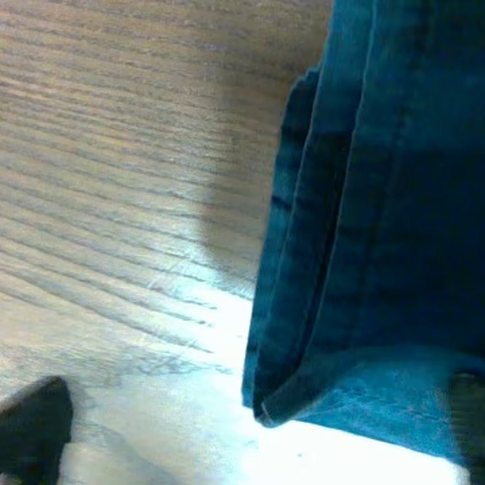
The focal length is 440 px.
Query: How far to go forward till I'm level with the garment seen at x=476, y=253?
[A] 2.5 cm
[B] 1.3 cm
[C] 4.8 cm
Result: C
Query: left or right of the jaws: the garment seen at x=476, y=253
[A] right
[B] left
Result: A
